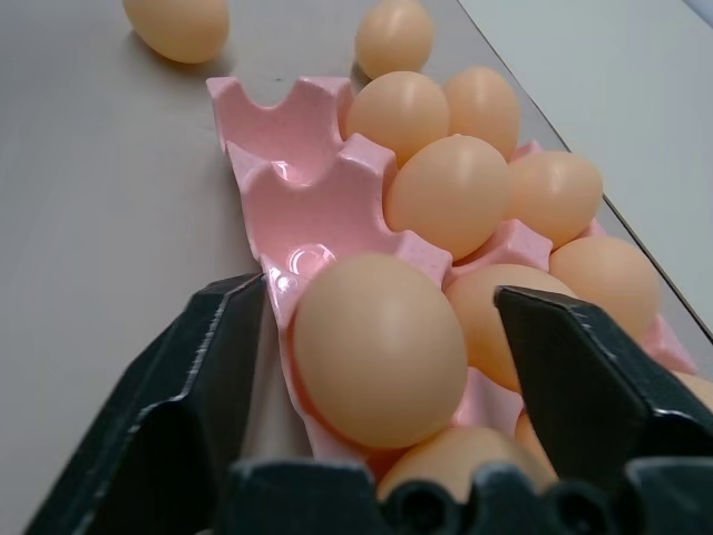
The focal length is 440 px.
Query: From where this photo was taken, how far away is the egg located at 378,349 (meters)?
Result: 0.096 m
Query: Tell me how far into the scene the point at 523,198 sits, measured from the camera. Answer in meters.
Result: 0.162 m
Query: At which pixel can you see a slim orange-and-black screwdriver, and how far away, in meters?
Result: This image doesn't seem to have a slim orange-and-black screwdriver in it.
